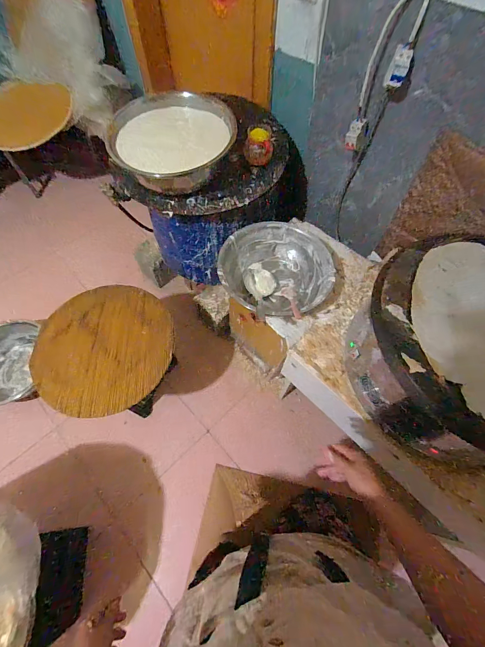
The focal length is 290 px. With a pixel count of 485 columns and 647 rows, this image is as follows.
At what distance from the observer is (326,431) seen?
1.32 m

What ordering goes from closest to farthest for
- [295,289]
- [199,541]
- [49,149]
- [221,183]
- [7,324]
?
[221,183] → [295,289] → [199,541] → [7,324] → [49,149]

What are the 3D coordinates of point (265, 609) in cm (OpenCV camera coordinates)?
(2.5, 31.2, 32.1)

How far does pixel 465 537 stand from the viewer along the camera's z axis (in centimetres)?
78.6

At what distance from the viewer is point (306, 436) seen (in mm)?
1376

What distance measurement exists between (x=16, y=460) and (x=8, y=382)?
385 millimetres

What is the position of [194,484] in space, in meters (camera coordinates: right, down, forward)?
(-0.206, 0.687, 1.258)

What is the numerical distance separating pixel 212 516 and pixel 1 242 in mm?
1838

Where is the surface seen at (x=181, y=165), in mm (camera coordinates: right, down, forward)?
(-211, -548, 1023)

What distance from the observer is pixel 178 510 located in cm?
121.7

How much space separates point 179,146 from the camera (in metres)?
0.99

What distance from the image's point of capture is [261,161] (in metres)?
0.96

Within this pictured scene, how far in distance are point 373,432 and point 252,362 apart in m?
0.70

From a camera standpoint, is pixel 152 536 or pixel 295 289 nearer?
pixel 295 289

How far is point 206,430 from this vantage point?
1.38 metres

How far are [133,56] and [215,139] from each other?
119.5cm

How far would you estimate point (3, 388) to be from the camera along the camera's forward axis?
1.48 metres

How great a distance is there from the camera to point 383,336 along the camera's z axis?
0.66 meters

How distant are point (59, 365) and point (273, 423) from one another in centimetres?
96.6

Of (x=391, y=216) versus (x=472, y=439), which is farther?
(x=391, y=216)

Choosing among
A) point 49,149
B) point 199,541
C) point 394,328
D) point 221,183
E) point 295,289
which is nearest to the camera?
point 394,328

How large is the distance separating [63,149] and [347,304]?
5.968ft

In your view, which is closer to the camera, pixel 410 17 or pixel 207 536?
pixel 410 17
